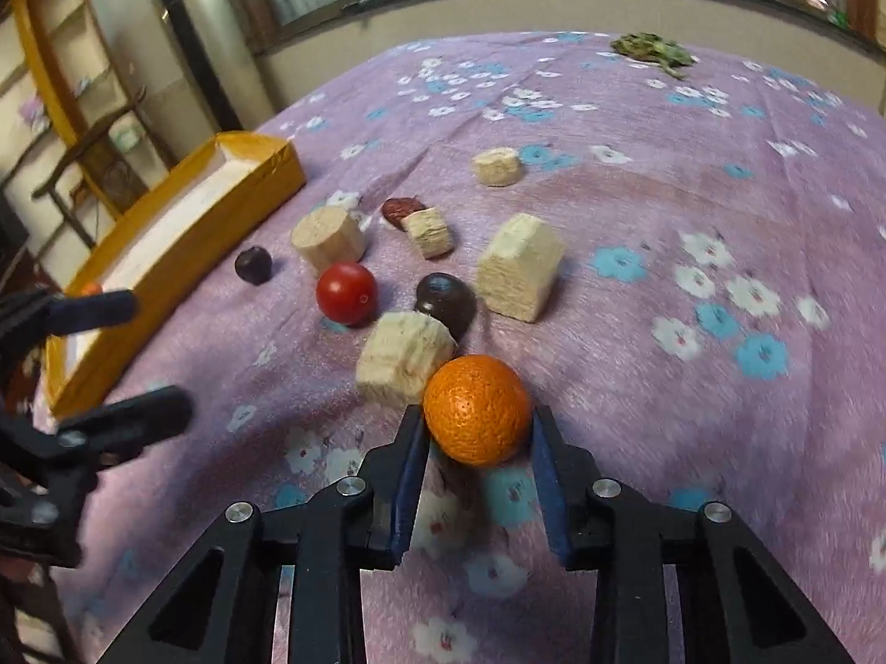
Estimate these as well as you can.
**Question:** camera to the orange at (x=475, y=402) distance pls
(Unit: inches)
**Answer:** 4.1 in or so.

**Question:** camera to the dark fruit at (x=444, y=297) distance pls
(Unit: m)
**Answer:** It's 0.148 m away.

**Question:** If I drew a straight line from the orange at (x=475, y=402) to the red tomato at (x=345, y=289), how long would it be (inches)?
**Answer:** Looks like 3.4 in.

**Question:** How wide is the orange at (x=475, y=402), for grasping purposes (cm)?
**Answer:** The orange at (x=475, y=402): about 3.0 cm.

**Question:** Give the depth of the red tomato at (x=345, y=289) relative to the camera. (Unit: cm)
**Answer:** That's 15.9 cm.

